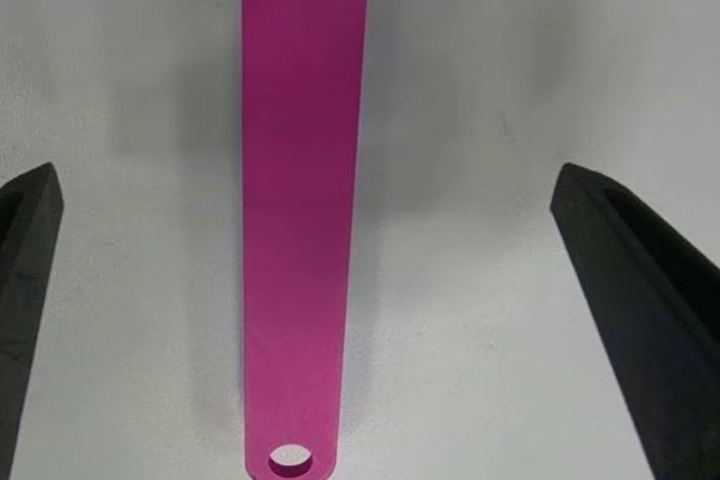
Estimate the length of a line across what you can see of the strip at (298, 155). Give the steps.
Physical size: about 2.0 cm
Opposite edges: (242, 154), (356, 158)
Size in pixels = sqrt((356 - 242)^2 + (158 - 154)^2) = 114 px
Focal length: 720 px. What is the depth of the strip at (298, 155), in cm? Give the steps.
Depth = focal length * physical size / size in pixels = 720 * 2.0 / 114 = 12.6 cm
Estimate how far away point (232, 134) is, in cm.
13.7
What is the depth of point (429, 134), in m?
0.137
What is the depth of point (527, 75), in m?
0.133
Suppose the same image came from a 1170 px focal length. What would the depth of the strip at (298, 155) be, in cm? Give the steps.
Depth = focal length * physical size / size in pixels = 1170 * 2.0 / 114 = 20.5 cm
